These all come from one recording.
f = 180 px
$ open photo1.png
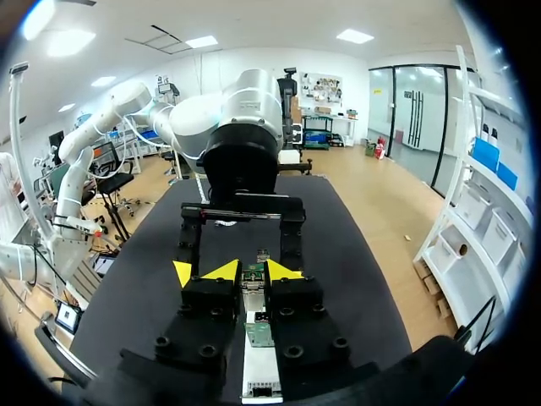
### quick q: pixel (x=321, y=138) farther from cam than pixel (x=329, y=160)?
Yes.

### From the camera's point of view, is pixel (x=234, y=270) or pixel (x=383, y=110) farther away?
pixel (x=383, y=110)

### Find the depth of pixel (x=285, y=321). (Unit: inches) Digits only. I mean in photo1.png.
2.4

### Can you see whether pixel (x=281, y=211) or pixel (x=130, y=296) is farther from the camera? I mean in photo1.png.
pixel (x=130, y=296)

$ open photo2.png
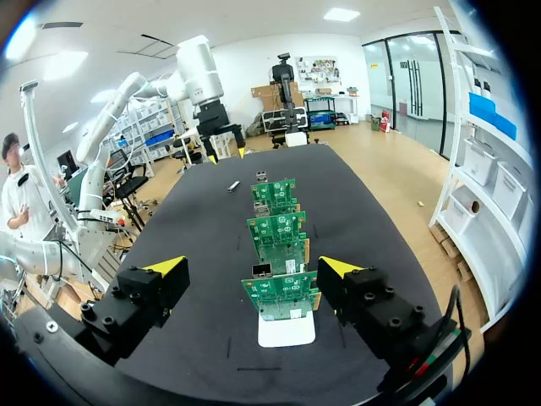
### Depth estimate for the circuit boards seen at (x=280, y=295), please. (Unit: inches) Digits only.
5.7

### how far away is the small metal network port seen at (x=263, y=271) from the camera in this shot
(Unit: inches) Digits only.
5.2

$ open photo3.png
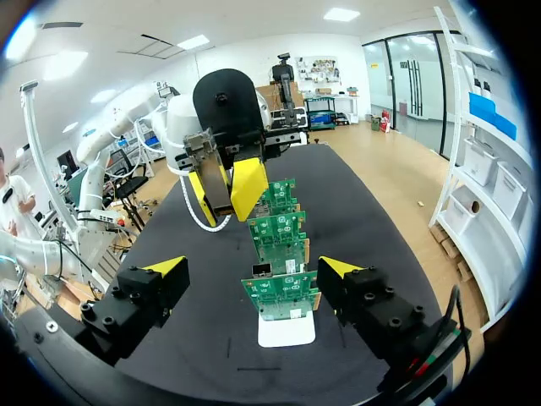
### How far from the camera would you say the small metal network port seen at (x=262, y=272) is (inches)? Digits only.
5.2

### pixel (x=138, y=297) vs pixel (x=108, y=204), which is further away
pixel (x=108, y=204)

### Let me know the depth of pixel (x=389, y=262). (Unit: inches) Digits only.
9.6

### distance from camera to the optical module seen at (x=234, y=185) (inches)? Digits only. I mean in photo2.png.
22.5

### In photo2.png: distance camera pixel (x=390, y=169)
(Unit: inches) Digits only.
69.4

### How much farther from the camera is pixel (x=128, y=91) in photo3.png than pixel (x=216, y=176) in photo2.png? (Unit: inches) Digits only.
95.1

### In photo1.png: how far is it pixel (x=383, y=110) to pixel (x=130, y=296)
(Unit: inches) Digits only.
189.2

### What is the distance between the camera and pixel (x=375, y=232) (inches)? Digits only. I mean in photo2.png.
12.1

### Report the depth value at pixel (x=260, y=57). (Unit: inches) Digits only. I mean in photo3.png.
114.5

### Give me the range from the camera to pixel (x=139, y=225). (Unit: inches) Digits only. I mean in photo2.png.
62.2

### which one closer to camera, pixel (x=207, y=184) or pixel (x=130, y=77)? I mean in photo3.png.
pixel (x=207, y=184)

